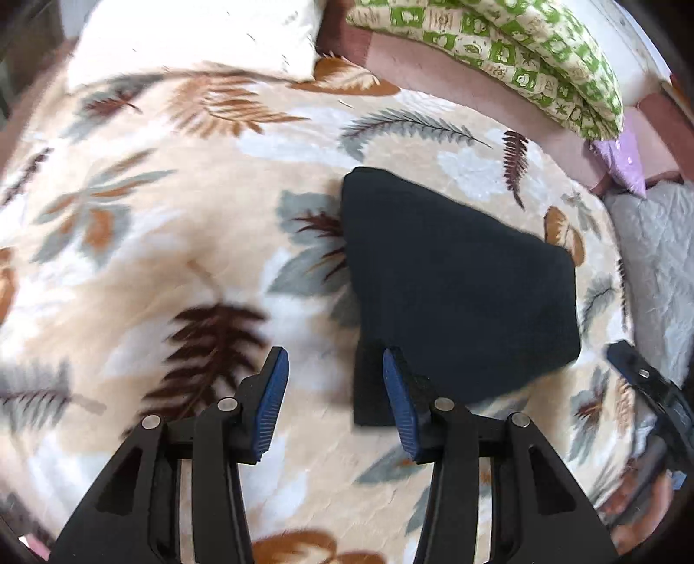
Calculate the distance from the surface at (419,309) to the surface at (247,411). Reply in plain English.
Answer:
That's roughly 4.3 inches.
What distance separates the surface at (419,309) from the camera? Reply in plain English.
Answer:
Approximately 5.8 inches.
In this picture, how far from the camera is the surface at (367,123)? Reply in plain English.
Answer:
10.3 inches or so.
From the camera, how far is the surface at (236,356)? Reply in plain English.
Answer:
Looks like 6.0 inches.
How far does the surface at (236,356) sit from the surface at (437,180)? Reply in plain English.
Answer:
roughly 9.8 inches
